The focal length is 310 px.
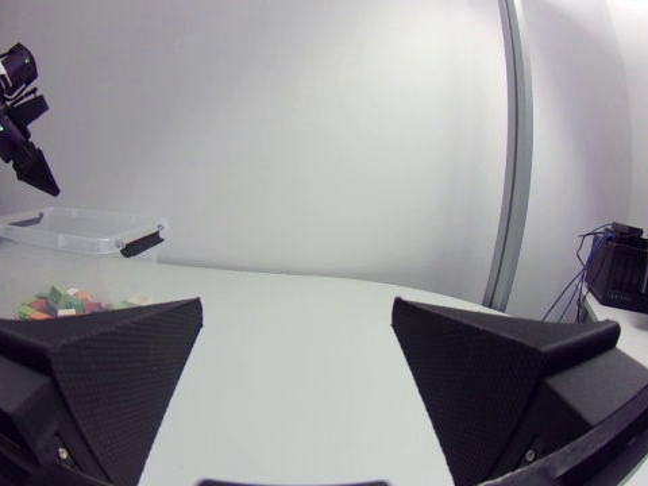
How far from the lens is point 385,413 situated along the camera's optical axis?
0.319 metres

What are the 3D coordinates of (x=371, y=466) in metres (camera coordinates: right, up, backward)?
(0.050, -0.216, -0.237)

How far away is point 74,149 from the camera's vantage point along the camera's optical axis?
0.647 m

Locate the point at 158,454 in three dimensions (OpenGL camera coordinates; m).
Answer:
(-0.149, -0.203, -0.207)

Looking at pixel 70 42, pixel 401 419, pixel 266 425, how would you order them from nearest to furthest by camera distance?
pixel 266 425 → pixel 401 419 → pixel 70 42

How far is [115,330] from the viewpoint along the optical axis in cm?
5.3

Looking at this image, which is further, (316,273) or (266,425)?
(316,273)

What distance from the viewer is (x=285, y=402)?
0.326 metres

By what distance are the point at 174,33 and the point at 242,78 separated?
0.257 meters

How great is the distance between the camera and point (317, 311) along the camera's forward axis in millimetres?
599

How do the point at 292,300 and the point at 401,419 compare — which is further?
the point at 292,300

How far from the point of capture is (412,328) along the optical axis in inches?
3.64

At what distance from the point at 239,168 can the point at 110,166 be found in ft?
1.253

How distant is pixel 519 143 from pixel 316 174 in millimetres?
519

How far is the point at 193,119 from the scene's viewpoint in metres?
0.696

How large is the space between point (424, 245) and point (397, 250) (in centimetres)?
8.8

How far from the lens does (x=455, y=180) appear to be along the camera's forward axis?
2.767 ft

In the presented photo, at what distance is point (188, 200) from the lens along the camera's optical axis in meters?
0.743

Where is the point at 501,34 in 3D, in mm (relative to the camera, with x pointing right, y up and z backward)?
(644, 713, -757)

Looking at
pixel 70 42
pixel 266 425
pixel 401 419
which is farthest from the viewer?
pixel 70 42

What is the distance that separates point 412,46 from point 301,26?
324 millimetres

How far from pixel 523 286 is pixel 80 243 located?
1.260m

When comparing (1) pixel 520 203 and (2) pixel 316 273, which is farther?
(2) pixel 316 273
